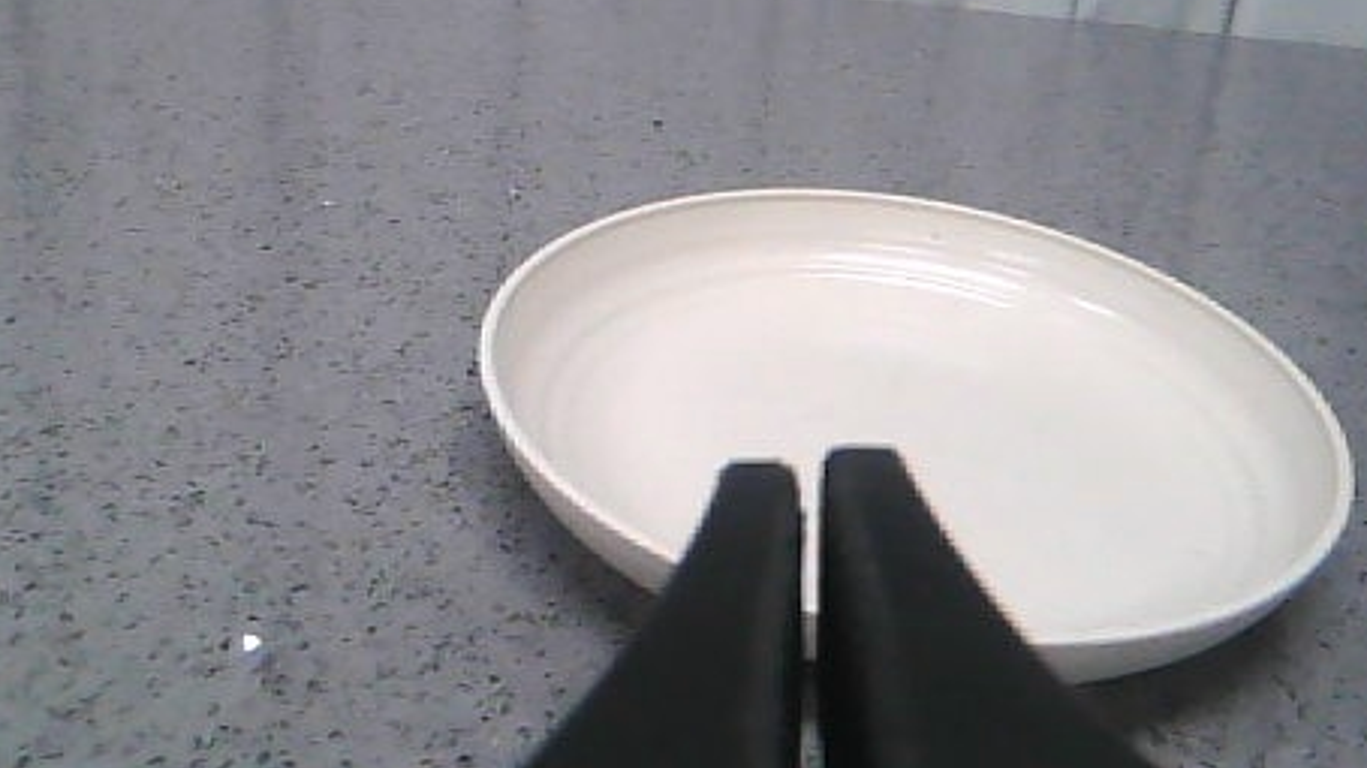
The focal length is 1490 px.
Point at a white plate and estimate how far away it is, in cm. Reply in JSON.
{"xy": [1124, 459], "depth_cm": 36.0}
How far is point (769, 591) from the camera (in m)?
0.093
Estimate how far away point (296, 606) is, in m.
0.289
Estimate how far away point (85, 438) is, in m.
0.332
